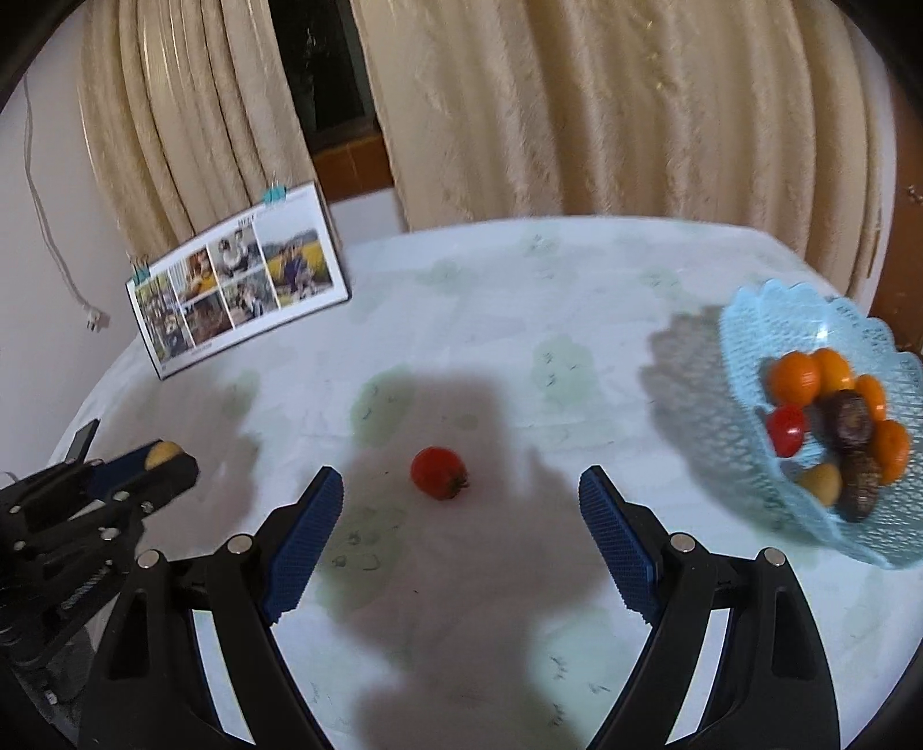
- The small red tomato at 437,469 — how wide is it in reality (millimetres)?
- Somewhere near 28 millimetres.
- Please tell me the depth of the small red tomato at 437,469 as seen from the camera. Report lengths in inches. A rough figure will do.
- I'd say 7 inches.
